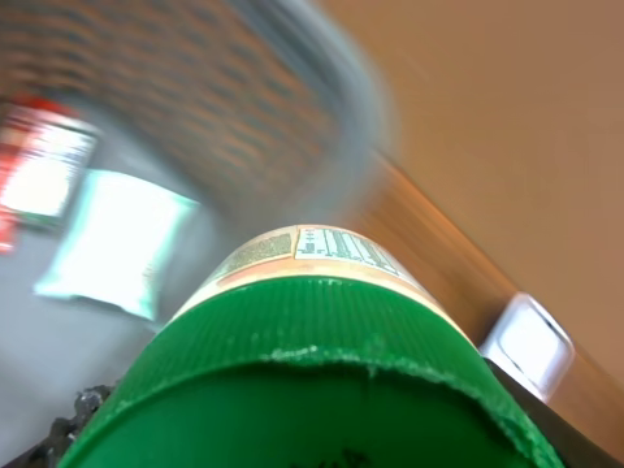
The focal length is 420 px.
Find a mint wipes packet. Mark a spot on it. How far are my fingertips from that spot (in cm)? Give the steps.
Where the fingertips would meet: at (315, 384), depth ≈ 9.5 cm
Mint wipes packet: at (108, 264), depth ≈ 38.8 cm
Ahead = object depth - fingertip depth = 38.8 - 9.5 = 29.3 cm
Right of the fingertips ≈ -19.4 cm
Down from the fingertips ≈ -0.7 cm
Total distance = sqrt(ahead^2 + right^2 + down^2) = sqrt(29.3^2 + (-19.4)^2 + (-0.7)^2) = 35.1 cm
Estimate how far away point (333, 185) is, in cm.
26.6
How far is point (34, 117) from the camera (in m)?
0.388
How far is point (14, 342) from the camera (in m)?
0.341
